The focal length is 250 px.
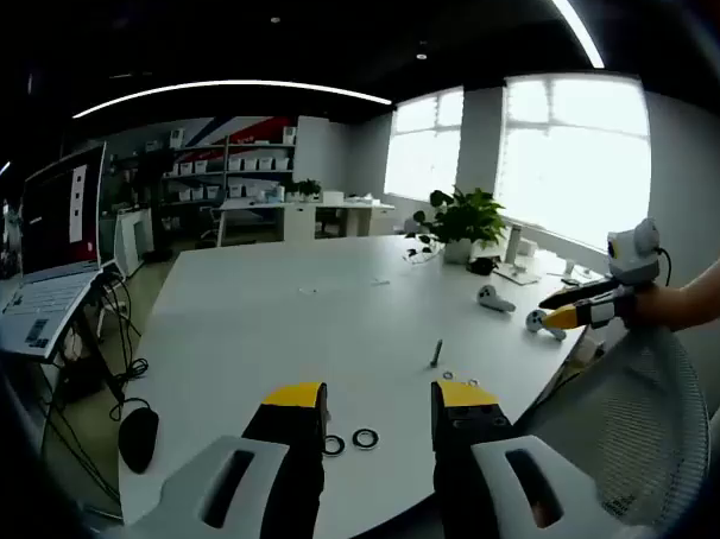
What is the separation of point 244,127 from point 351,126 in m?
2.660

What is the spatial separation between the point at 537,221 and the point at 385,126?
3.622 metres

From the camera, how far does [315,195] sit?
371.1 centimetres

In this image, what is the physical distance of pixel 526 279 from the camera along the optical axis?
93.3 centimetres

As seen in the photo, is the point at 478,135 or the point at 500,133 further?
the point at 478,135

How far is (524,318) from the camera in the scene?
0.616 meters

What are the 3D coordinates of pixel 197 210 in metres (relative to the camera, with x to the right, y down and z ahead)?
(-3.410, -1.222, 4.364)

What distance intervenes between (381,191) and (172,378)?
15.763 feet

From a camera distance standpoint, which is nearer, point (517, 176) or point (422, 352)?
point (422, 352)

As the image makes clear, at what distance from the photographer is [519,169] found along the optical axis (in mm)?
2184

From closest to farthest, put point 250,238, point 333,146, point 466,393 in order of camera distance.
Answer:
point 466,393 < point 250,238 < point 333,146

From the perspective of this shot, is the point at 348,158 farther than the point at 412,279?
Yes

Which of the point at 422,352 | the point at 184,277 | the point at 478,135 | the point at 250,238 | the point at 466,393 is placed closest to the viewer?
the point at 466,393

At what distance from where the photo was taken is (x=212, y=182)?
4.696 meters

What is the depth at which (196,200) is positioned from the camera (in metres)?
4.517

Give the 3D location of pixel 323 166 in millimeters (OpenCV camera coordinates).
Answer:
(-885, -2438, 5599)

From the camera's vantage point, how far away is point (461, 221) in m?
0.986

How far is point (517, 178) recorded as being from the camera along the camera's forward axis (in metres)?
2.236

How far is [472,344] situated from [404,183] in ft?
13.246

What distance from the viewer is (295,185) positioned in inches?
138.49

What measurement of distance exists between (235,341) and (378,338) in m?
0.301

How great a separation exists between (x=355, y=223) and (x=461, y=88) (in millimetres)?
2715

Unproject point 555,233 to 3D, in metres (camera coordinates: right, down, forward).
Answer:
(1.931, -0.369, 1.926)
